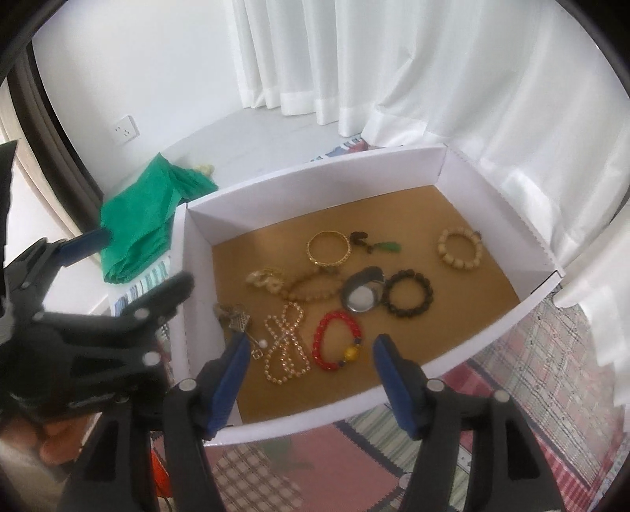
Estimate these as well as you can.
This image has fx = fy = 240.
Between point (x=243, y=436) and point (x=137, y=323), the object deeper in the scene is point (x=243, y=436).
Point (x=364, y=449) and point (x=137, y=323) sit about 26 cm from each other.
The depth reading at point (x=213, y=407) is 7 cm.
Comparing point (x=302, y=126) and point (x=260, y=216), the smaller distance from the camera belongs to point (x=260, y=216).
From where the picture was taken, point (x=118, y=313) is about 33 cm away.
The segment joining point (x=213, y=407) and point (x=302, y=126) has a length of 71 cm.
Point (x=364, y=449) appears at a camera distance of 21 cm.
